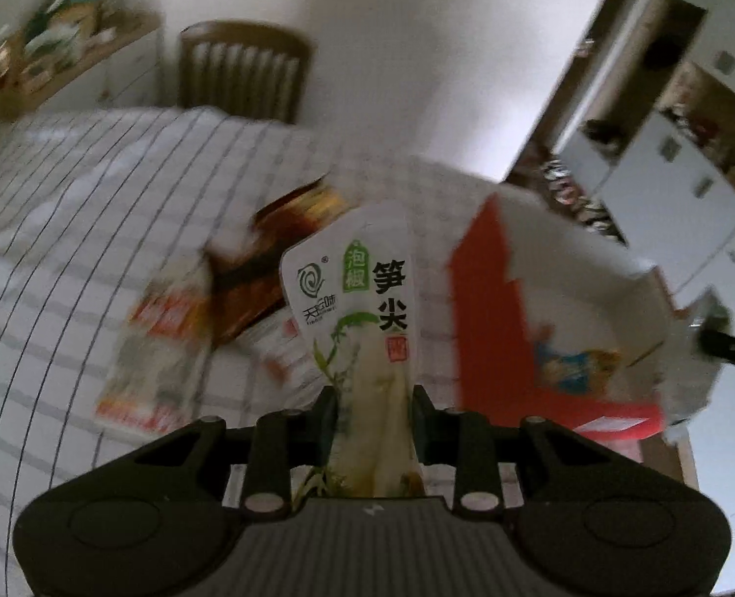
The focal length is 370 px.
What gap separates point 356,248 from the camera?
0.16 meters

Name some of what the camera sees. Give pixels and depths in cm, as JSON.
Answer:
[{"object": "white bamboo-shoot pouch", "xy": [357, 294], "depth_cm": 15.4}, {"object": "dark brown packet", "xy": [249, 284], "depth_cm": 28.6}, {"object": "bench", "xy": [82, 186], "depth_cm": 35.1}, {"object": "blue-and-yellow wrapper", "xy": [571, 365], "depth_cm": 32.4}, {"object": "white-and-red packet", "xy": [153, 343], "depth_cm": 26.3}]

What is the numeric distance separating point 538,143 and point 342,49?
249.9 cm

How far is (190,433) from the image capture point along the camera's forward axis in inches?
3.27

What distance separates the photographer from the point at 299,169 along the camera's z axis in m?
0.46

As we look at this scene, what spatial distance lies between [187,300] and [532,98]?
123.0 cm

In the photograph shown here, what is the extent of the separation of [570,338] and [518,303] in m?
0.21

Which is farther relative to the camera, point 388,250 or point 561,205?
point 561,205

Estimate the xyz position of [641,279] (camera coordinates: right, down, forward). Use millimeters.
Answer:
(383, -29, 410)

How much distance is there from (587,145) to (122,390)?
304.3 centimetres

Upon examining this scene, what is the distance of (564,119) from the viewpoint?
245.1 centimetres

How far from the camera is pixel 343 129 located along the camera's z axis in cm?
116.7

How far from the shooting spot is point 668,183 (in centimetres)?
152.7

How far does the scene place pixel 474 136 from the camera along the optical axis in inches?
46.16

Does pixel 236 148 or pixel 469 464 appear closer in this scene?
pixel 469 464

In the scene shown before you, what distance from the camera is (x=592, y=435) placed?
309 mm

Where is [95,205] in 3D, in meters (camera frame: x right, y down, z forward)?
(-0.329, -0.114, 0.344)

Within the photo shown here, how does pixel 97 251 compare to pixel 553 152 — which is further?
pixel 553 152
